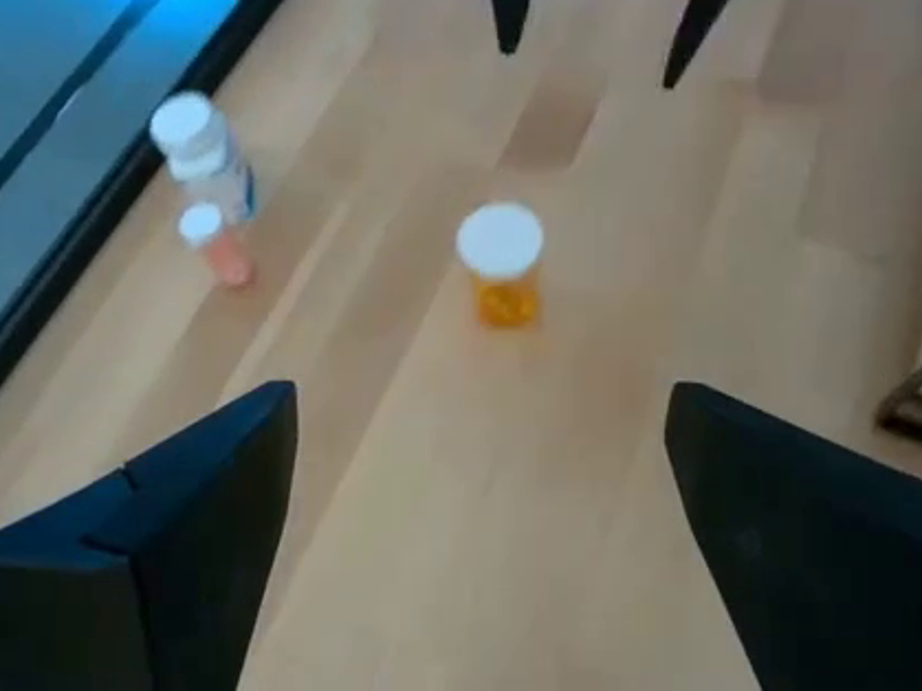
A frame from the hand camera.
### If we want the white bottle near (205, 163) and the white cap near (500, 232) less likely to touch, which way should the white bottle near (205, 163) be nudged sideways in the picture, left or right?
Left

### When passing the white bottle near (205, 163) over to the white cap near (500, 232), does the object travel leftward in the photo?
No

